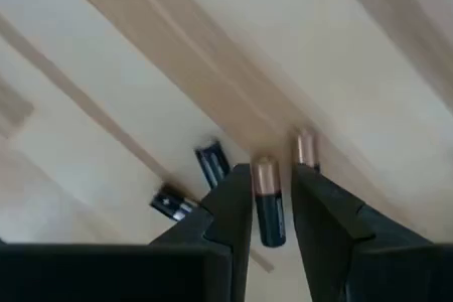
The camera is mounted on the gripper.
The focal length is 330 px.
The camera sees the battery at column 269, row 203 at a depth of 17.6 centimetres.
